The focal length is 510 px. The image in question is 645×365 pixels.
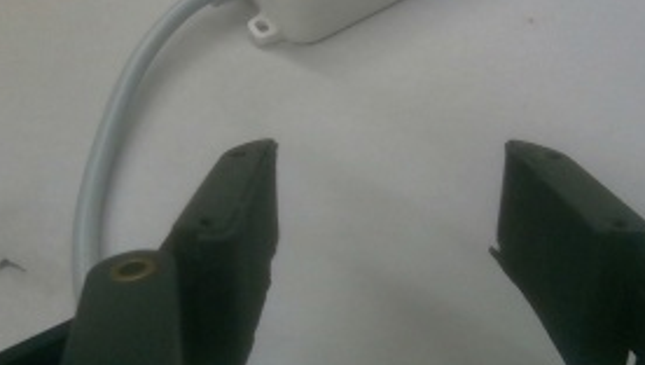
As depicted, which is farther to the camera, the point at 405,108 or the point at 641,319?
the point at 405,108

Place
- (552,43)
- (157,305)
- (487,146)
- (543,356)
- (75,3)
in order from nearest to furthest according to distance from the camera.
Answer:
(157,305)
(543,356)
(487,146)
(552,43)
(75,3)

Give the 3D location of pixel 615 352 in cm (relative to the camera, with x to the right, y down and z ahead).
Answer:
(4.3, 2.4, 7.3)

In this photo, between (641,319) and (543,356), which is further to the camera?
(543,356)

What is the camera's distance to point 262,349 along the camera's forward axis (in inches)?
5.63

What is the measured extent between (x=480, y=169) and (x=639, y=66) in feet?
0.257

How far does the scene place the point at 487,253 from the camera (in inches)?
5.95

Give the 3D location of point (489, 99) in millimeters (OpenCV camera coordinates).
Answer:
(60, -30, 178)

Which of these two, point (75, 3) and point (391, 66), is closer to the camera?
point (391, 66)

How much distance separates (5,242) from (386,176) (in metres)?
0.122

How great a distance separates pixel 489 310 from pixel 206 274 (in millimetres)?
97

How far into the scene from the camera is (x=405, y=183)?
16.4 cm

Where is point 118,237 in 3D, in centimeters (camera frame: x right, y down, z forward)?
(-6.3, 1.7, 16.2)

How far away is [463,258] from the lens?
15.1cm

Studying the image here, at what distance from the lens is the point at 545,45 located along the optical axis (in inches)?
7.42

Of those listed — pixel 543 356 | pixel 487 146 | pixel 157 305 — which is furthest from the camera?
pixel 487 146

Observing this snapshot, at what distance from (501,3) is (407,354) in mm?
144

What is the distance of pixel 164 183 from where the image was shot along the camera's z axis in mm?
170

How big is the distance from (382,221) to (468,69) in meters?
0.071

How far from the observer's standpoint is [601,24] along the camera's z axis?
0.630 ft

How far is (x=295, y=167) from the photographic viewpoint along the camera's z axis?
0.558 ft

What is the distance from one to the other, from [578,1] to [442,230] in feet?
0.395

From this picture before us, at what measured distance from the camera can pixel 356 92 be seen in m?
0.183
